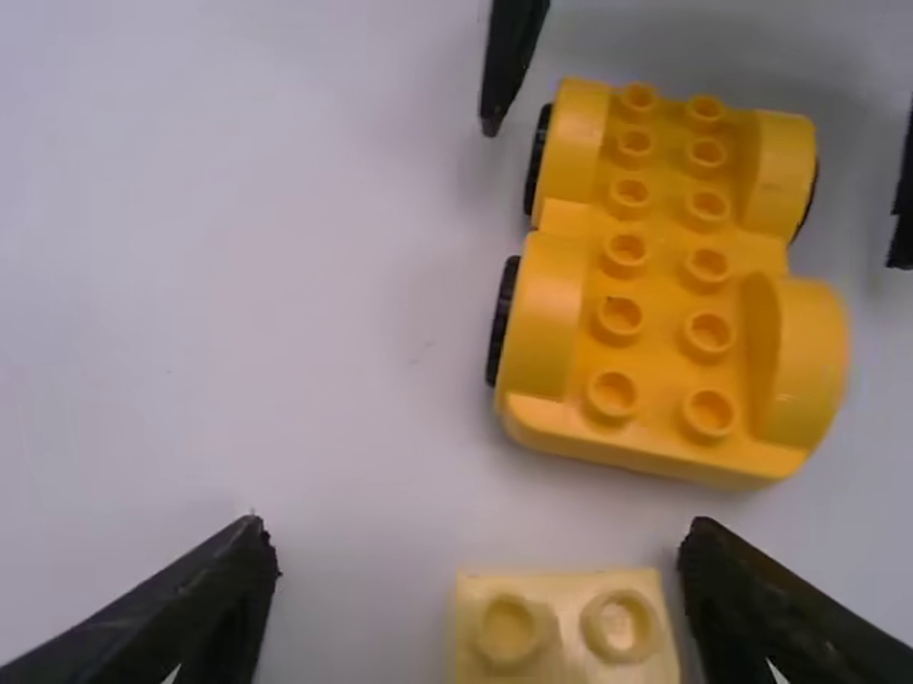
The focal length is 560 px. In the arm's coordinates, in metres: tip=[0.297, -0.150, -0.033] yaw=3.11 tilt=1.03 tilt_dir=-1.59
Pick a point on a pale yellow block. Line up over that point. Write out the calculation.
Pale yellow block: pixel (569, 627)
Where the gripper would land: (473, 560)
Gap right in the image: about 0.013 m
Gap up in the image: about -0.014 m
Image right, in the arm's axes = (cos(yaw), sin(yaw)) = (cos(3.11), sin(3.11)) = (-1.000, 0.032)
Image up, in the arm's axes = (-sin(yaw), cos(yaw)) = (-0.032, -1.000)
Move = gap right * image right + gap up * image up = 0.013 * (-1.000, 0.032) + (-0.014) * (-0.032, -1.000) = (-0.013, 0.014) m
Goal = tip + move = (0.297, -0.150) + (-0.013, 0.014) = (0.284, -0.136) m
Distance to move = sqrt((-0.013)^2 + 0.014^2) = 0.019 m
Lined up to begin with (within 0.02 m)? 0.019 < 0.02, so yes
